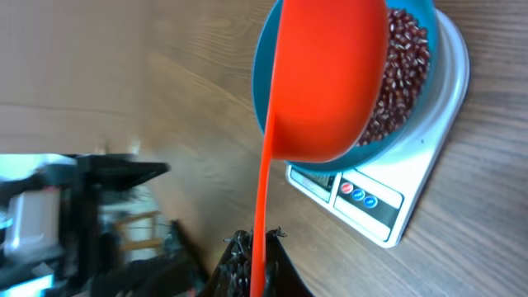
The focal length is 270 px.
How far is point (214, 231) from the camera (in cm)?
53.8
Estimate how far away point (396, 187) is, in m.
0.24
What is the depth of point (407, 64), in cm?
20.2
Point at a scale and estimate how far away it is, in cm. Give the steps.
Location: (369, 195)
Opposite edges: (333, 214), (469, 73)
Apparent size = sqrt((469 - 333)**2 + (214 - 73)**2) = 196 px
True size ~ 18.2 cm
Depth = focal length * true size / apparent size = 270 * 18.2 / 196 = 25.1 cm
